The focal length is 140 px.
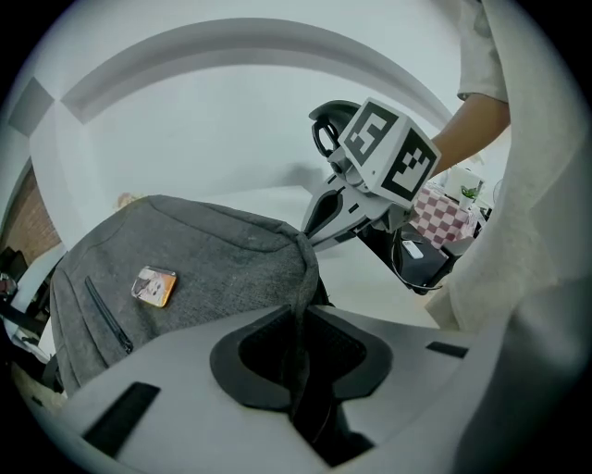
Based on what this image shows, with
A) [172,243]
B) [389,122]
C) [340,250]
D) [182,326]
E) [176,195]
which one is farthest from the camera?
[176,195]

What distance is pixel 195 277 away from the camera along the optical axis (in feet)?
0.429

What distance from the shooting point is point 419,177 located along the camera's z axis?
0.305ft

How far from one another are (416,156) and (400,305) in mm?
167

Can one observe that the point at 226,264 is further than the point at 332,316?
Yes

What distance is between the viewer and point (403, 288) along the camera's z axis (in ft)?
0.530

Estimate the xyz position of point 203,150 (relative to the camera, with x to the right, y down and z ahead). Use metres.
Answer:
(-0.426, -0.398, 0.506)

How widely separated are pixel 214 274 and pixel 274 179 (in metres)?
0.662

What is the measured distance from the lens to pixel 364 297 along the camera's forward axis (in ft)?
0.528

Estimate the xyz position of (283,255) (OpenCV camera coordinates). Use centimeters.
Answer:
(-1.4, 1.9, 14.4)

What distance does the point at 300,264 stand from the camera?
13.6cm

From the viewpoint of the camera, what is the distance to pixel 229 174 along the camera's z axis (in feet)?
2.001

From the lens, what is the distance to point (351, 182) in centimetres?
14.1

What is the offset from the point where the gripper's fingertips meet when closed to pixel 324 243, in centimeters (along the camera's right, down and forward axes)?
(2.5, -4.6, 6.0)

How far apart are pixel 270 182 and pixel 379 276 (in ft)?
2.219

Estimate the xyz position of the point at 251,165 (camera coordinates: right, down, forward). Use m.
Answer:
(-0.226, -0.353, 0.619)

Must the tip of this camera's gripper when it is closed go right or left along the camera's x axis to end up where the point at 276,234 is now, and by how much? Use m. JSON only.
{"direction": "left", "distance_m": 0.032}

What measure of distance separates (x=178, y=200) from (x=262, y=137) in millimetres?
540

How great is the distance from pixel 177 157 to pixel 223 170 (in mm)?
236

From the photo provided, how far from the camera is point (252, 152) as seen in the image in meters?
0.586

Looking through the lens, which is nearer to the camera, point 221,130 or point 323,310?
point 323,310

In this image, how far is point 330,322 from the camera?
2.98 inches

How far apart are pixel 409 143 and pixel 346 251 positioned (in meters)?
0.180

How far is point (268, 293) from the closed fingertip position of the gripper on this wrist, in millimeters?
38

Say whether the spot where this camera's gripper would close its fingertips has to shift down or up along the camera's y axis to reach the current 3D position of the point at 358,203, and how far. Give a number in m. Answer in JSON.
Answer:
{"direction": "up", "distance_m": 0.090}

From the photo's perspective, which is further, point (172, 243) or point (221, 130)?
point (221, 130)

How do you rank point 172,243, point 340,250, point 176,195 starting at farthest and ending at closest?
point 176,195 > point 340,250 > point 172,243
